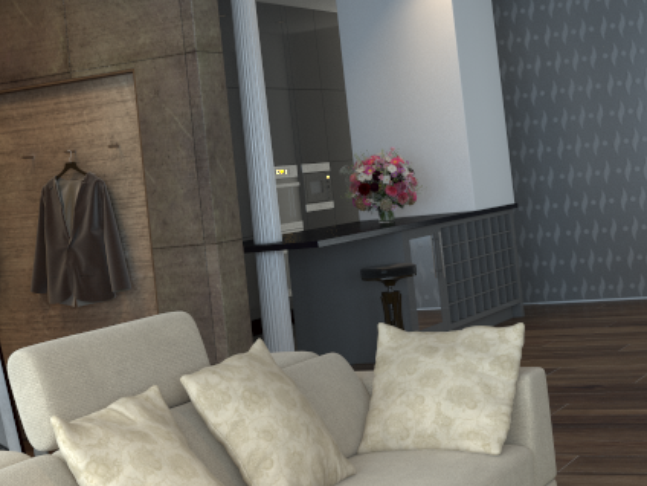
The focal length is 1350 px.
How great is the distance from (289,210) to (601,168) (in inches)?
112

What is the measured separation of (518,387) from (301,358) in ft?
2.44

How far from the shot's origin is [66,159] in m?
7.57

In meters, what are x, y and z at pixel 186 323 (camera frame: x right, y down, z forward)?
(-0.41, 0.24, 4.06)

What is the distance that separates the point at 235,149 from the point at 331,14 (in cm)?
259

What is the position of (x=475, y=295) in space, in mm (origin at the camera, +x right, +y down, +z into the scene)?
(1153, 394, 10484)

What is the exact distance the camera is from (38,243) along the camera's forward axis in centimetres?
760

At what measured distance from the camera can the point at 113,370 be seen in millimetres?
3677

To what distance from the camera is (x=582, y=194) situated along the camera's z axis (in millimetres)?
11993

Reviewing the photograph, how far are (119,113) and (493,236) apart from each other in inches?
178

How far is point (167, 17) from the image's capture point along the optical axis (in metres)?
7.07

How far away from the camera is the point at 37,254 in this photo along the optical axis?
7.61 metres

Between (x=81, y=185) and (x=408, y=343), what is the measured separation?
3232 mm

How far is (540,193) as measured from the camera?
12.2 meters

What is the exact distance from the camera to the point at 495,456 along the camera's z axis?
4340mm

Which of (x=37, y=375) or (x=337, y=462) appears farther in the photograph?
(x=337, y=462)

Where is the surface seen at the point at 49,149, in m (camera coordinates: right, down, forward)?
(-1.56, -0.53, 7.62)

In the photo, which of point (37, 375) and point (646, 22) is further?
point (646, 22)

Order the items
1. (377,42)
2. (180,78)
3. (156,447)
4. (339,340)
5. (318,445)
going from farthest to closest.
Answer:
(377,42), (339,340), (180,78), (318,445), (156,447)

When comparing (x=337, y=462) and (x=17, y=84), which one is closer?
(x=337, y=462)

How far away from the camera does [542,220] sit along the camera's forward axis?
1217 centimetres

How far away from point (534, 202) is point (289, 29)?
2846mm

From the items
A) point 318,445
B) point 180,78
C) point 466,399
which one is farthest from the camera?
point 180,78
